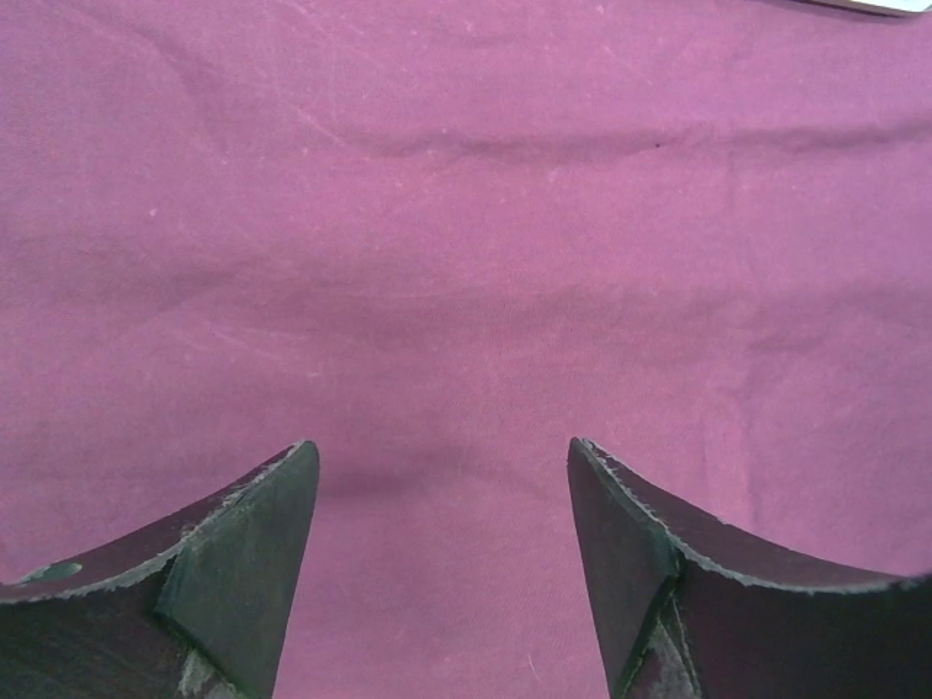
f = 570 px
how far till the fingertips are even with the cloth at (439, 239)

About 97 mm.

